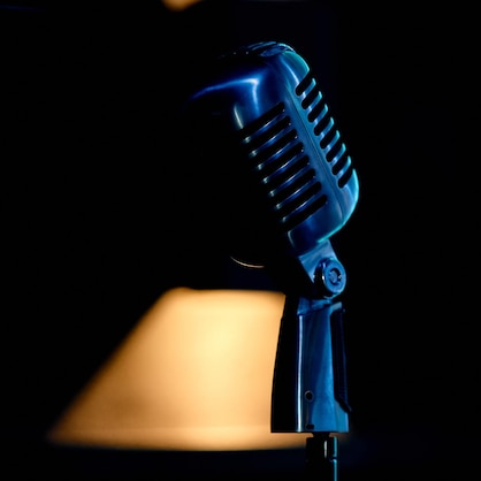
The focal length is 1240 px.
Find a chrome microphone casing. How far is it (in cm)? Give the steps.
Location: (289, 218)
Edges: (258, 45), (327, 432)
Span in pixels = √((327 − 258)² + (432 − 45)²) = 393 px
True span ≈ 18.3 cm
Distance from the camera = focal length × true span ÷ span in pixels = 1240 × 18.3 ÷ 393 = 57.7 cm
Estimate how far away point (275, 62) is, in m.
0.571
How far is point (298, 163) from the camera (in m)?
0.572
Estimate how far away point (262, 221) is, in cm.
56.7
